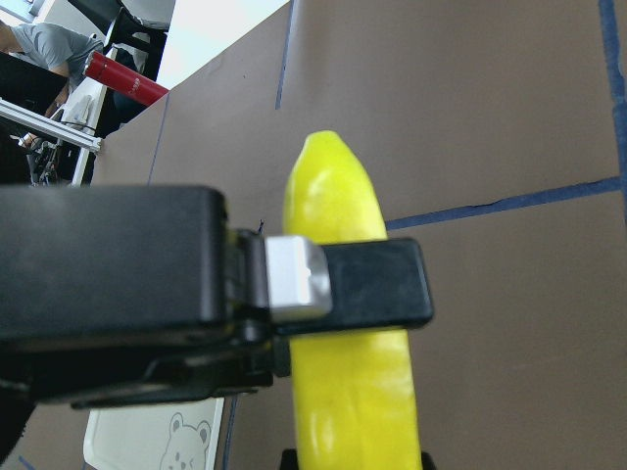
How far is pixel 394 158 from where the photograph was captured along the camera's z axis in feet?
1.468

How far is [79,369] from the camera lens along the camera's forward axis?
96 mm

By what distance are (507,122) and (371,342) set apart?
31.3 centimetres

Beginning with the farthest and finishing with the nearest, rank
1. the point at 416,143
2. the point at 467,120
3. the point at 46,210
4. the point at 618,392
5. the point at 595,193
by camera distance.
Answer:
1. the point at 416,143
2. the point at 467,120
3. the point at 595,193
4. the point at 618,392
5. the point at 46,210

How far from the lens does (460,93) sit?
40.9 centimetres

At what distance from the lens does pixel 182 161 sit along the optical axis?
815mm

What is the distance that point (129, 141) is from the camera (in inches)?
41.83

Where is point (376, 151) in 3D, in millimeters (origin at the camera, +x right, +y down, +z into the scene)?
(65, -85, 468)

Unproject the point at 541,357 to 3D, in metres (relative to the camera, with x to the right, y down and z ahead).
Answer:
(0.153, 0.084, 0.303)

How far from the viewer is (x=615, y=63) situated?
31.9 centimetres

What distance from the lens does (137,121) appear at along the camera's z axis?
1.061 m

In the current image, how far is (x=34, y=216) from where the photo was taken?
8.0cm

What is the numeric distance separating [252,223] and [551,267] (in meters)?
0.377

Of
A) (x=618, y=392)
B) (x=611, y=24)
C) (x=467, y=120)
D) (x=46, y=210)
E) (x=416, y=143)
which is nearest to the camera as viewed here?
(x=46, y=210)

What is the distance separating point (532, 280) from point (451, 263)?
66 mm

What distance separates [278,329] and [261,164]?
53.6cm

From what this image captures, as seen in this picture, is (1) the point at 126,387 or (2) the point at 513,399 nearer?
(1) the point at 126,387

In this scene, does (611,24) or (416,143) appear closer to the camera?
(611,24)

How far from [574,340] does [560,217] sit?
0.277 feet

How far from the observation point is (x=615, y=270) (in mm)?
285

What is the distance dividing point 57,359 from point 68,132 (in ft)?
4.154

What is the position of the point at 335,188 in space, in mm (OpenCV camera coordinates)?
(6, -12, 124)

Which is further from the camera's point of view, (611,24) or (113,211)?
(611,24)
